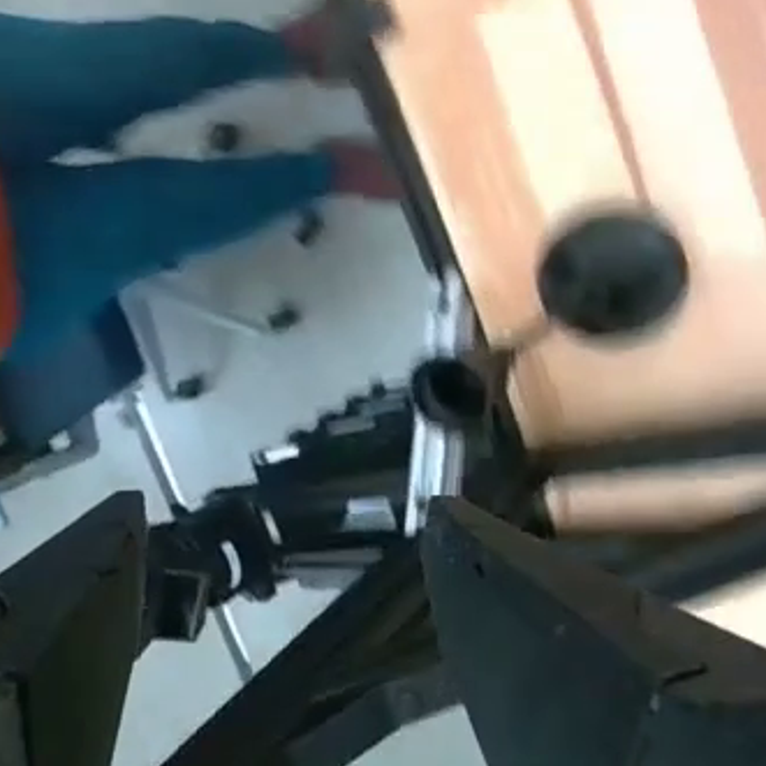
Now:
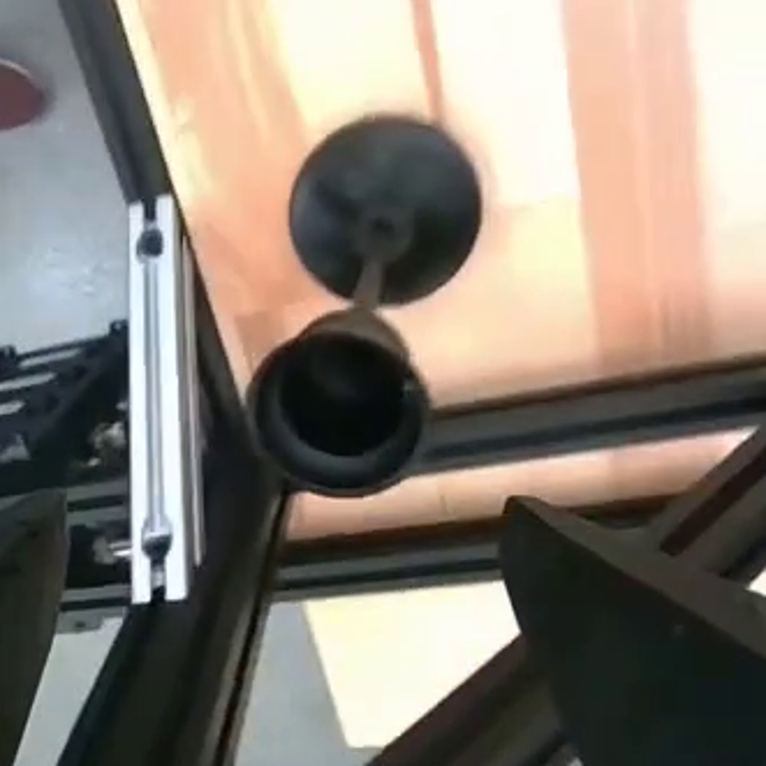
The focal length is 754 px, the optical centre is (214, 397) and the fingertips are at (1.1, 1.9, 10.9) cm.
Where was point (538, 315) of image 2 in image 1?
[751, 349]
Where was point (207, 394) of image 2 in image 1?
[492, 416]
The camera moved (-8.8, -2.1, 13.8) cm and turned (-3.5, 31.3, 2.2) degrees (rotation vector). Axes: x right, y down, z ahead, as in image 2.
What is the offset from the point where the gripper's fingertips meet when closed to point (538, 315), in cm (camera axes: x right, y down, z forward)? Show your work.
In image 1: (751, 349)
Lens distortion: small
Corrected for the turn = (751, 349) rotated by (3.5, -31.3, -2.2) degrees = (268, 305)
Shift in x = 268 - 538 = -270 px
Pixels from centre = 268 - 214 = 54 px
Depth = (focal length * move right - pixels from centre * move ahead) / shift = (754 * (-8.8) - 54 * 13.8) / (-270) = (-6635.2 - 745.2) / (-270) = -7380.4 / (-270) = 27.3 cm
Right of the camera = (x - centre x) * depth / focal length = (538 - 214) * 27.3 / 754 = 11.7 cm
Down from the camera = (y - centre y) * depth / focal length = (315 - 397) * 27.3 / 754 = -3.0 cm
From the fingertips = (right, down, depth) - fingertips = (11.7, -3.0, 27.3) - (1.1, 1.9, 10.9) = (10.6, -4.9, 16.4) cm
If I closed now, would that point be between the fingertips? no
